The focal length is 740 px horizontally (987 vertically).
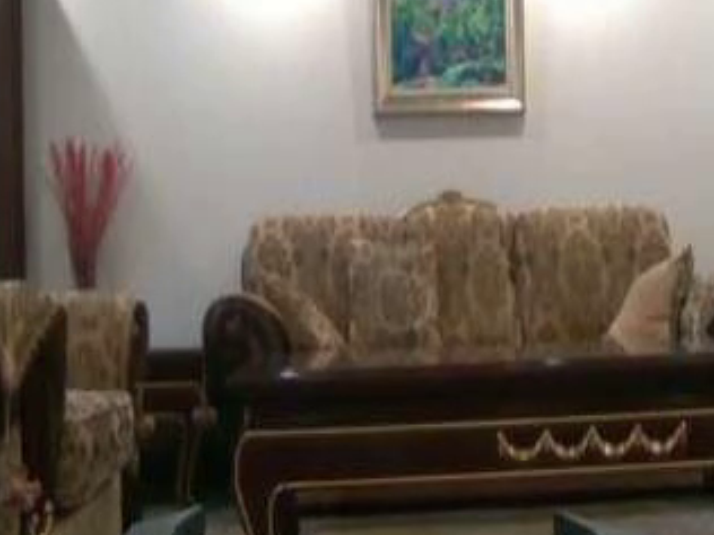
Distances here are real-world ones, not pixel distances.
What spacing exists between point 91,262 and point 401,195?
1.56m

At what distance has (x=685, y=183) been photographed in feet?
12.65

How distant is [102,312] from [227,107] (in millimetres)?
1666

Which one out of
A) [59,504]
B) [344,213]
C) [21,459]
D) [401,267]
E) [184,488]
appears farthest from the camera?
[344,213]

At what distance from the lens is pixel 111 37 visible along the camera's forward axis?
3.72 meters

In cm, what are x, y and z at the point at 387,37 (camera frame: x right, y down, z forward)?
(15.3, -89.1, 379.4)

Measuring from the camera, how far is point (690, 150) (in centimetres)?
386.1

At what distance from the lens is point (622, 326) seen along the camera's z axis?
10.560ft

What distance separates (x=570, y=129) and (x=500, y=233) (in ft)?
2.20

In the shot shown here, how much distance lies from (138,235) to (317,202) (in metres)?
0.91

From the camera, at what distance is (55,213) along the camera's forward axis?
3683 millimetres

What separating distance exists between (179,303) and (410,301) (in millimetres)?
1207

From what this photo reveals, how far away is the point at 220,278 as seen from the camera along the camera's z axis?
12.043ft

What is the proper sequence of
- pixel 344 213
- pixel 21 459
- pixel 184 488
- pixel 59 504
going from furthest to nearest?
pixel 344 213
pixel 184 488
pixel 59 504
pixel 21 459

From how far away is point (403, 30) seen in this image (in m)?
3.81

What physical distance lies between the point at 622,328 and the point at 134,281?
2296mm

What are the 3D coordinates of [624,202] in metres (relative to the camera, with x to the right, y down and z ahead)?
(1.393, -0.257, 3.847)

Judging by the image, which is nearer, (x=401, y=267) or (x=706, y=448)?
(x=706, y=448)

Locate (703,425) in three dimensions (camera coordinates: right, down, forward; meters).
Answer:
(0.810, 0.278, 1.718)

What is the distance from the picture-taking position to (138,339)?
2.38 m

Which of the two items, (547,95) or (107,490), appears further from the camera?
(547,95)

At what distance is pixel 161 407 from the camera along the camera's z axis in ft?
9.24

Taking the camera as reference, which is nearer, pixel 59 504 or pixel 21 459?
pixel 21 459
